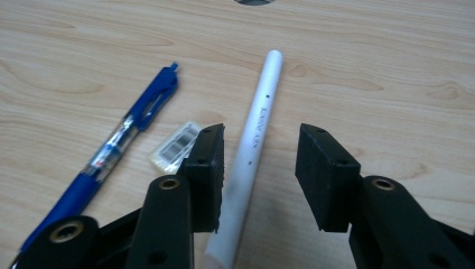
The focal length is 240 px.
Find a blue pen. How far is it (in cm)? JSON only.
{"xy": [120, 139], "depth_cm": 13.6}
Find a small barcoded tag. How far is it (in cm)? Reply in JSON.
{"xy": [174, 144], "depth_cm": 12.8}
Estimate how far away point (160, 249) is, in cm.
4.7
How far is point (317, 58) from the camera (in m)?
0.187
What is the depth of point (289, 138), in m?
0.145
